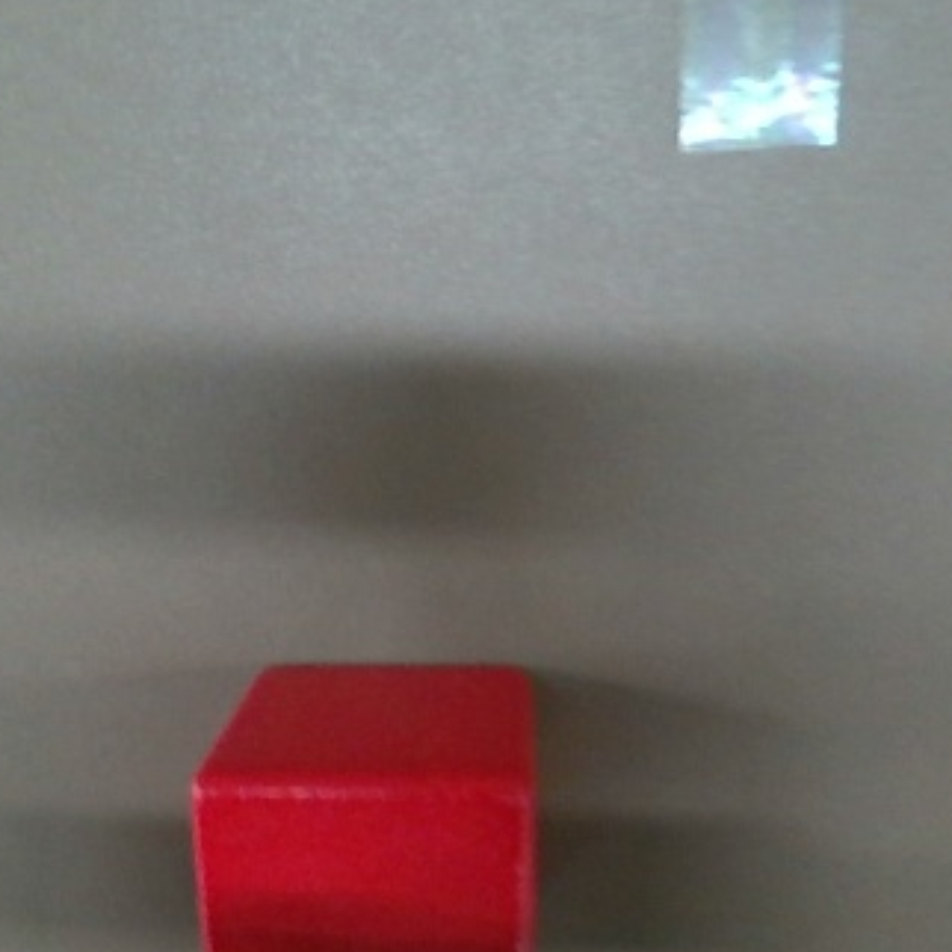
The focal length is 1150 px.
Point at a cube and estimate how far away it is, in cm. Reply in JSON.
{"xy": [365, 790], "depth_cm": 16.1}
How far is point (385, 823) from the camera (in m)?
0.162
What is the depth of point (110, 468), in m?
0.198
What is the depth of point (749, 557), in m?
0.197
